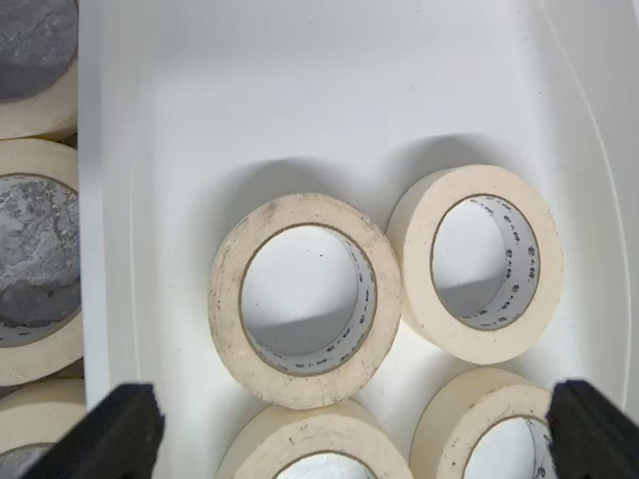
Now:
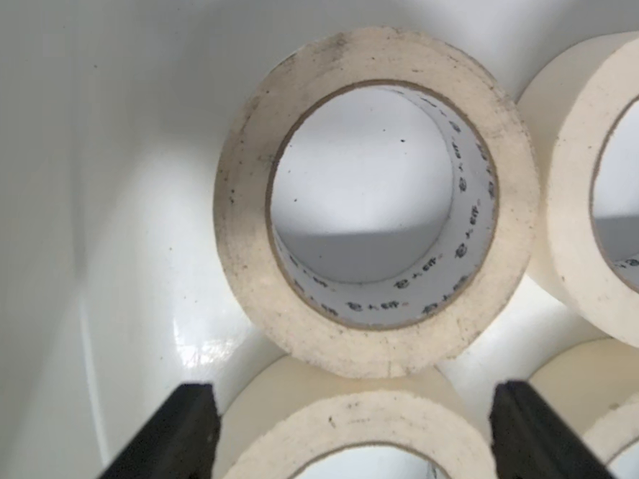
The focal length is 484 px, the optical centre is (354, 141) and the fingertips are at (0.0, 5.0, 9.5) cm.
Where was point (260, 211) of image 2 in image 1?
[236, 311]
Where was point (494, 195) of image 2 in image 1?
[373, 280]
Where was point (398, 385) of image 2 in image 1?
[330, 410]
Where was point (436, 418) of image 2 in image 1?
[356, 429]
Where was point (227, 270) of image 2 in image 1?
[219, 350]
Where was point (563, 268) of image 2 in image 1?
[421, 319]
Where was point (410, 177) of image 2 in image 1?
[329, 278]
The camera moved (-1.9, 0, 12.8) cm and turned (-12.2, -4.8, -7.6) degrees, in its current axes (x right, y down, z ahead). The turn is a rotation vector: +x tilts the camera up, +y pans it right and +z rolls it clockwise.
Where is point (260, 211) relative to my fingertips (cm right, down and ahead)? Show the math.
Same point in image 1: (236, 311)
Lens distortion: small, but non-square pixels can throw off triangulation
Depth ≈ 15.2 cm
Right of the camera = (x − centre x) × depth / focal length = (260 − 354) × 15.2 / 484 = -3.0 cm
Down from the camera = (y − centre y) × depth / focal length = (211 − 141) × 15.2 / 484 = 2.2 cm
From the fingertips = (right, down, depth) − fingertips = (-3.0, 2.2, 15.2) − (0.0, 5.0, 9.5) = (-3.0, -2.8, 5.7) cm
If I closed now, would that point be between the fingertips? no
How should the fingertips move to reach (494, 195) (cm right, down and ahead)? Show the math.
Same point in image 1: (373, 280)
Lens distortion: small
Without the rotation = (373, 280) rotated by (12.2, 4.8, 7.6) degrees = (401, 178)
Shift in x = 401 − 494 = -93 px
Pixels from centre = 401 − 354 = 47 px
Depth = (focal length × move right − pixels from centre × move ahead) / shift = (484 × (-1.9) − 47 × 12.8) / (-93) = (-919.6 − 601.6) / (-93) = -1521.2 / (-93) = 16.4 cm
Right of the camera = (x − centre x) × depth / focal length = (494 − 354) × 16.4 / 484 = 4.7 cm
Down from the camera = (y − centre y) × depth / focal length = (195 − 141) × 16.4 / 484 = 1.8 cm
From the fingertips = (right, down, depth) − fingertips = (4.7, 1.8, 16.4) − (0.0, 5.0, 9.5) = (4.7, -3.2, 6.9) cm
If I closed now, would that point be between the fingertips? no
